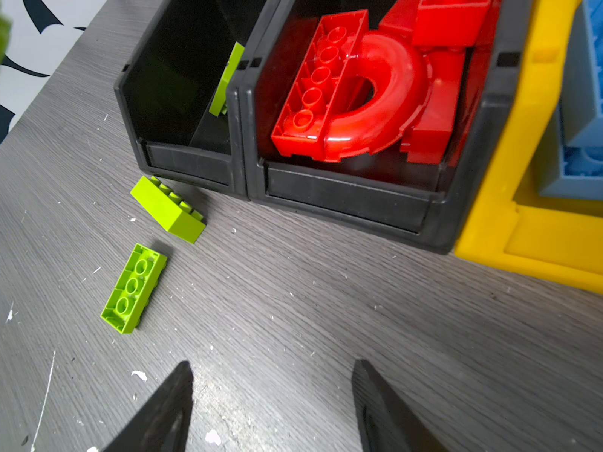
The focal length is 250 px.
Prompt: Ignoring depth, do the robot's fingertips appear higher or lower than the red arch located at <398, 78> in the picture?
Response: lower

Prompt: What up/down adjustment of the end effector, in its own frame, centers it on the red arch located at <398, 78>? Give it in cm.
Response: up: 9.4

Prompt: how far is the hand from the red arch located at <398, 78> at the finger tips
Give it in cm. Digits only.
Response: 15.8

